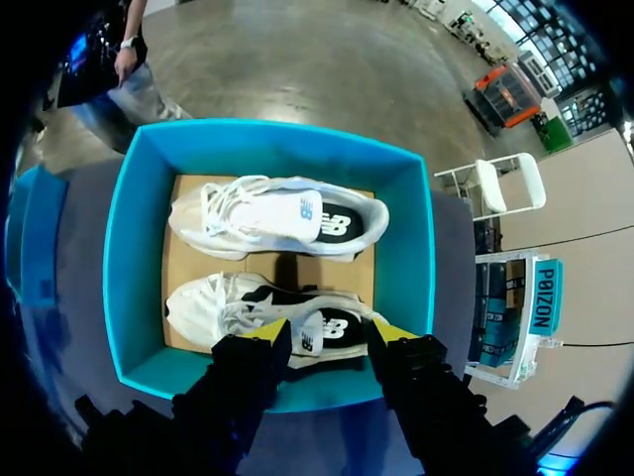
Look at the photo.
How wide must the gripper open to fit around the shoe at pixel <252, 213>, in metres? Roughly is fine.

About 0.08 m

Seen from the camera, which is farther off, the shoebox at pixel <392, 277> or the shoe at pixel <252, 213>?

The shoebox

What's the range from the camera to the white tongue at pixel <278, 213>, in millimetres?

About 222 mm

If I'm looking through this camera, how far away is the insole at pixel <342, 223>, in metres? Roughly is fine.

About 0.29 m

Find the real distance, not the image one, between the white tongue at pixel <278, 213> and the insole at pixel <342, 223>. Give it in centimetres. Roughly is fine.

About 10 cm

